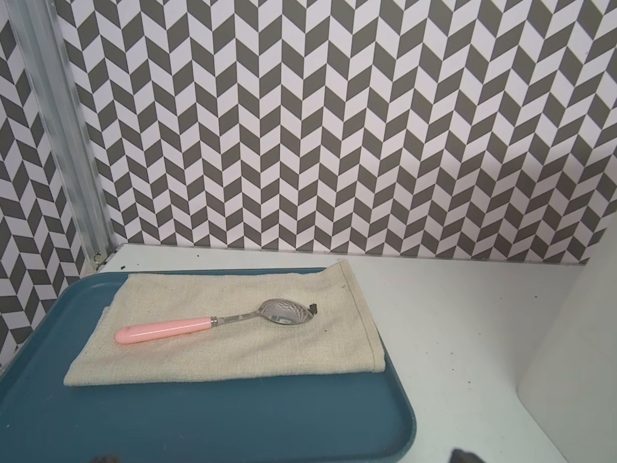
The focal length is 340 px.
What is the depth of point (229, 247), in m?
0.513
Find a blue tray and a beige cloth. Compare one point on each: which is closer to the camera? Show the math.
Blue tray: pixel (283, 425), depth ≈ 25.0 cm
Beige cloth: pixel (256, 347), depth ≈ 29.5 cm
Compare the depths: 25.0 < 29.5
Answer: blue tray
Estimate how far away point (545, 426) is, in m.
0.251
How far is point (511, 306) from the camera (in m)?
0.382
